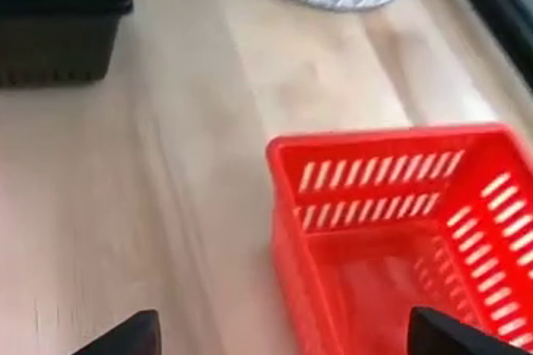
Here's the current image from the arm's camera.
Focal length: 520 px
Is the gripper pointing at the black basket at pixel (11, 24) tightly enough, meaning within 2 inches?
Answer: no
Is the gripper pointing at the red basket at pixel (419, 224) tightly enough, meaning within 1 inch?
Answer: no
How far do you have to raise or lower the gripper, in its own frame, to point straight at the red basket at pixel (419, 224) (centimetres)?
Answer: 2.5 centimetres down
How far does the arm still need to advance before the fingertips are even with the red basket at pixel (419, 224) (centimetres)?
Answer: 14.5 centimetres
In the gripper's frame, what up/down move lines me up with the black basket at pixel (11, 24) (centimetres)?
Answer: 6.5 centimetres up
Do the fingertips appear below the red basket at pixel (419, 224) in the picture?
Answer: yes
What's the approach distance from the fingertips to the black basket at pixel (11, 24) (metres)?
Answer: 0.136 metres
